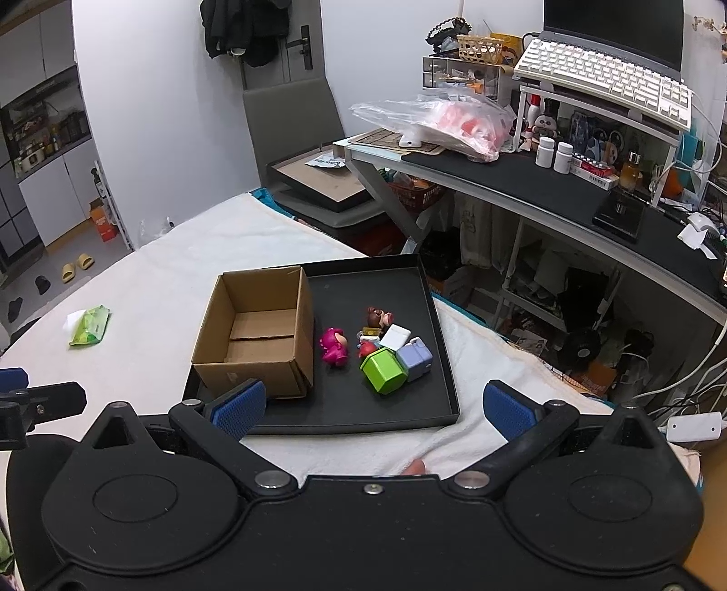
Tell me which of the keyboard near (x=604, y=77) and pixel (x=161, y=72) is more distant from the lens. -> pixel (x=161, y=72)
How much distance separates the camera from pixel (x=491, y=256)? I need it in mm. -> 876
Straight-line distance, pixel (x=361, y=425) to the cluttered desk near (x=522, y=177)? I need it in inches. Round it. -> 18
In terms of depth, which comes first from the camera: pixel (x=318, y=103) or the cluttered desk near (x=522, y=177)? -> cluttered desk near (x=522, y=177)
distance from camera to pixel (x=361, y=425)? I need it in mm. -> 429
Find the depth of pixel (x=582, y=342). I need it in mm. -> 726
